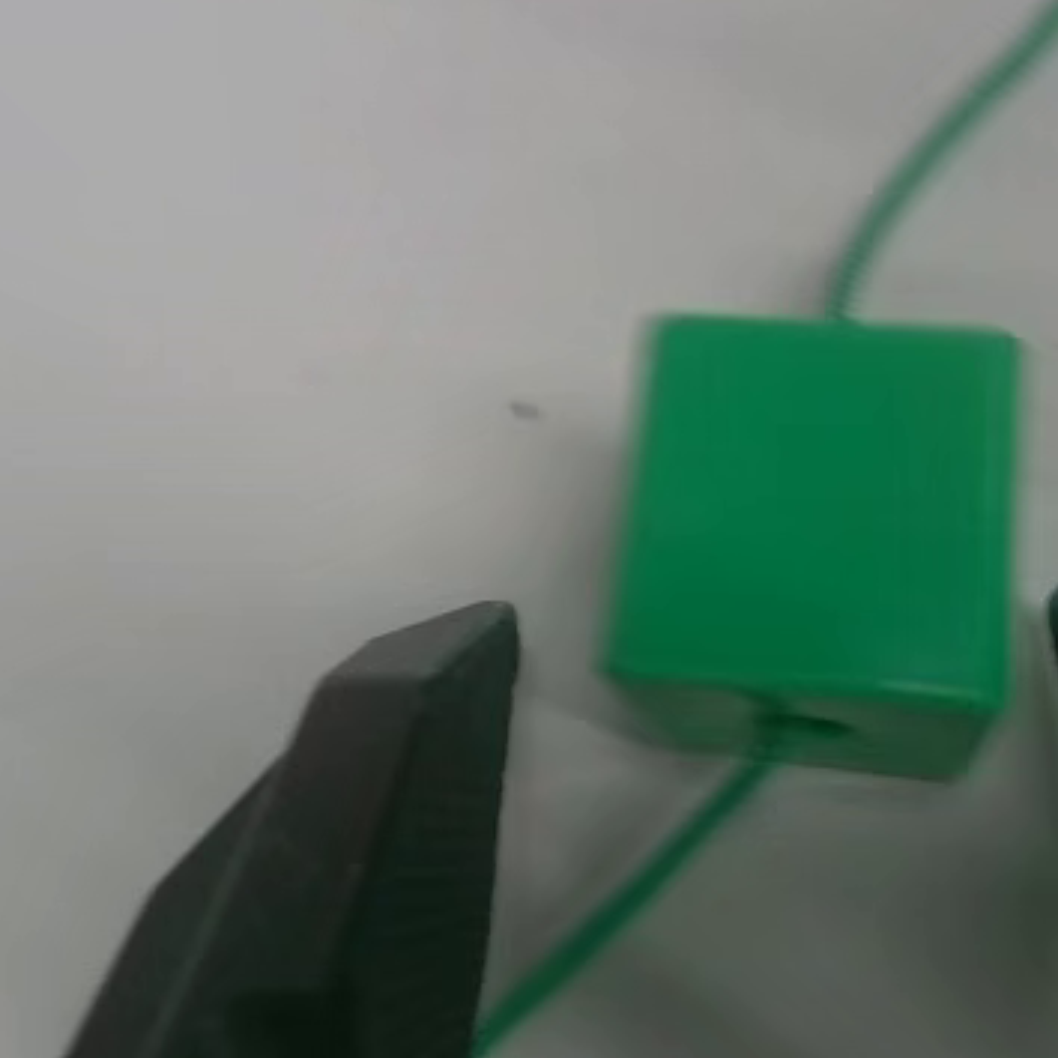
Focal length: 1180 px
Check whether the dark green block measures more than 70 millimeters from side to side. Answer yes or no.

No.

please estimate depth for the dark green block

About 85 millimeters.

